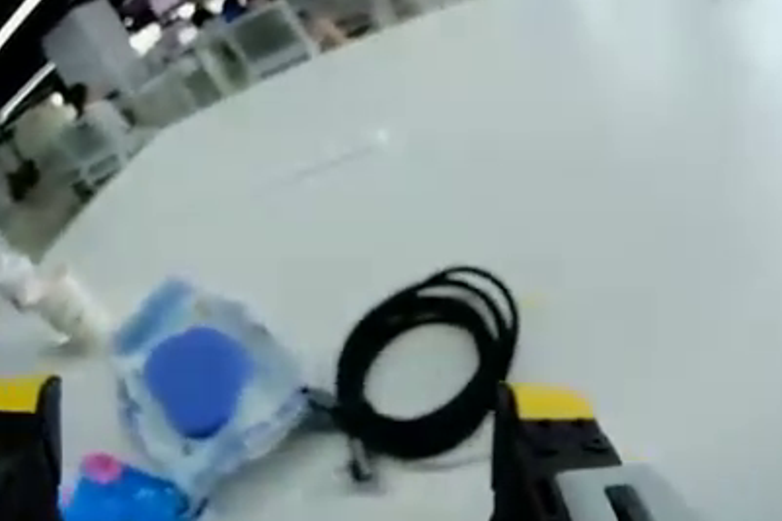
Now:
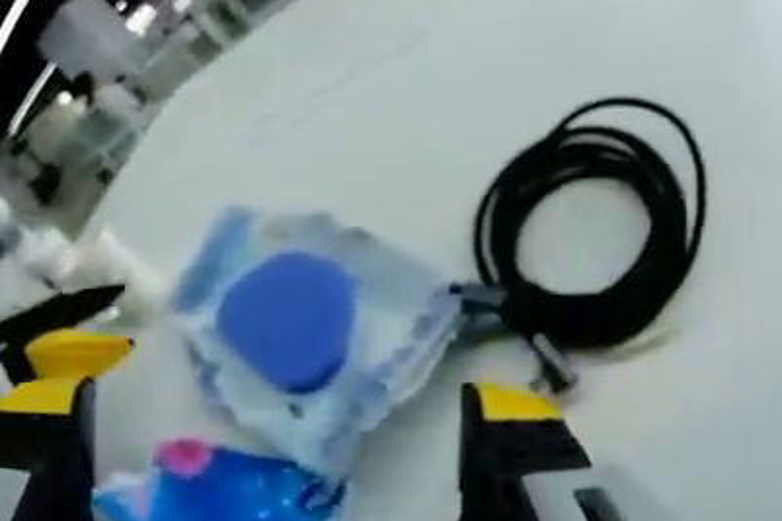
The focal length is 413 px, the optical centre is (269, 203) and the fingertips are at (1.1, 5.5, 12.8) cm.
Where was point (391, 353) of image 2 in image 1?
[255, 423]
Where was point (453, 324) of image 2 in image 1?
[300, 414]
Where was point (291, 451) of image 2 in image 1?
[175, 478]
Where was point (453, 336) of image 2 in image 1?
[297, 423]
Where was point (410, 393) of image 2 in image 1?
[259, 454]
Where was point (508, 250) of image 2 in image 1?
[358, 369]
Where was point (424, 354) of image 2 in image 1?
[274, 430]
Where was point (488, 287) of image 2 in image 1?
[331, 394]
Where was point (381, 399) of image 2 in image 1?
[239, 454]
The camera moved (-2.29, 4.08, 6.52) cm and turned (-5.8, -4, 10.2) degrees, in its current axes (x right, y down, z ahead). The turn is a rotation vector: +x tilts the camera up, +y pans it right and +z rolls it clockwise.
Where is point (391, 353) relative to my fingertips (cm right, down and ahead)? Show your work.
Match in image 1: (255, 423)
Lens distortion: large, but it mostly cancels out here
With the camera's turn undone = (255, 423) rotated by (5.8, 4, -10.2) degrees = (318, 369)
Shift in x = 318 − 391 = -73 px
Pixels from centre = 318 − 269 = 49 px
Depth = (focal length × move right − pixels from centre × move ahead) ÷ shift = (413 × (-2.29) − 49 × 6.52) ÷ (-73) = (-945.77 − 319.48) ÷ (-73) = -1265.25 ÷ (-73) = 17.3 cm
Right of the camera ≈ 5.5 cm
Down from the camera ≈ 6.8 cm
Offset = (right, down, depth) − fingertips = (5.5, 6.8, 17.3) − (1.1, 5.5, 12.8) = (4.4, 1.3, 4.5) cm
Between the fingers? no
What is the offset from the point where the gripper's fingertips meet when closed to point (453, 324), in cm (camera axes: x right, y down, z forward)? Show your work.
Match in image 1: (300, 414)
Lens distortion: too large to triangulate
Depth by eye ≈ 14.5 cm
Right of the camera ≈ 7.2 cm
Down from the camera ≈ 4.7 cm
Offset = (right, down, depth) − fingertips = (7.2, 4.7, 14.5) − (1.1, 5.5, 12.8) = (6.1, -0.8, 1.7) cm
Between the fingers? no
